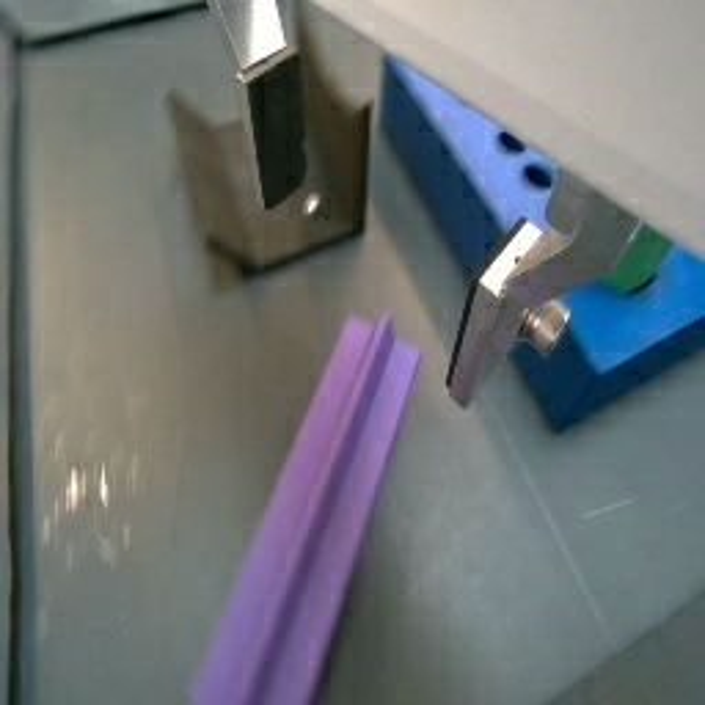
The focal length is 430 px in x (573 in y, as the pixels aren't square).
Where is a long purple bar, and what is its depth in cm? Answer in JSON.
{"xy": [274, 634], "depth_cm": 16.1}
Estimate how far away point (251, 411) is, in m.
0.241
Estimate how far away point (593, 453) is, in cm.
23.3
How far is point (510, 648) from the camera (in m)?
0.193
